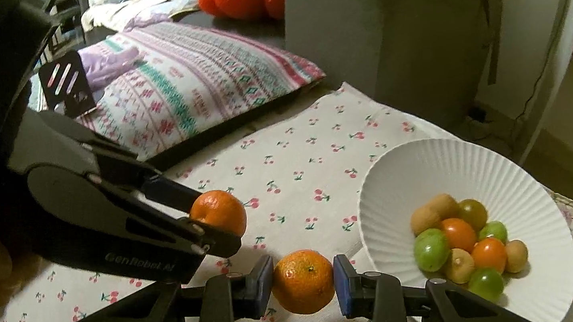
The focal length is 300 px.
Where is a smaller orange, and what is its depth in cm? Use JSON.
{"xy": [304, 281], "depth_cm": 13.5}
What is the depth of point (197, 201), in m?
0.20
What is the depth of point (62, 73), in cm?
23.3
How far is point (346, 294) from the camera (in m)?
0.10
